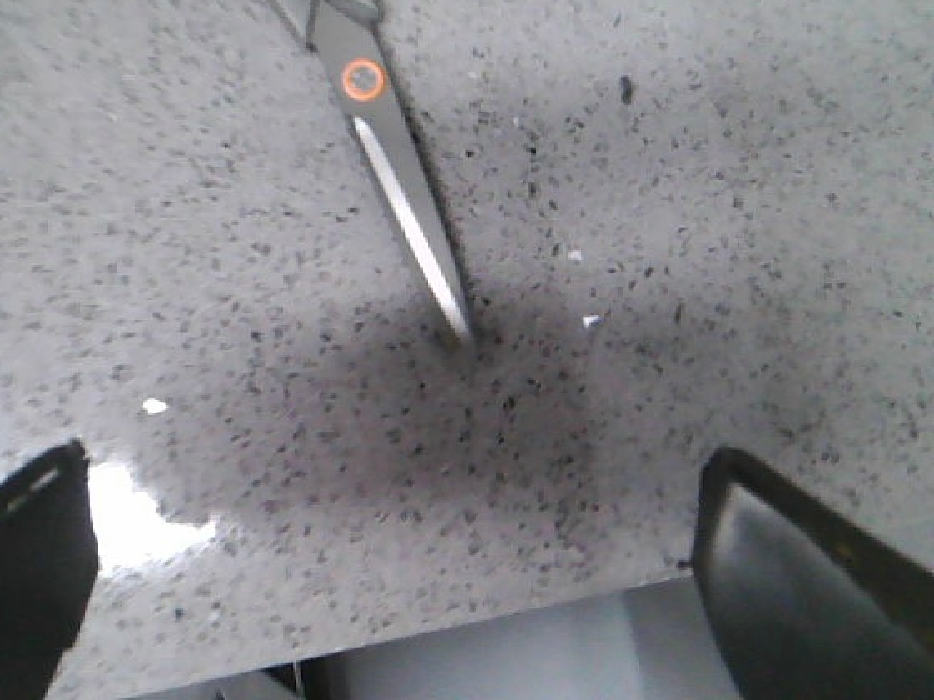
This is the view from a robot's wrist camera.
> Give the lateral move that would center the gripper on the scissors at column 370, row 119. [centimetres] Leave out the unit. Positive means right.
-0.9
> How far forward, along the gripper's axis, is the scissors at column 370, row 119 from the tips of the jaws? [centimetres] Leave out the unit.
11.1
> Using the camera on my hand, how far up or down is the scissors at column 370, row 119 from where I point? [centimetres] Leave out the unit. Positive means up.
3.7
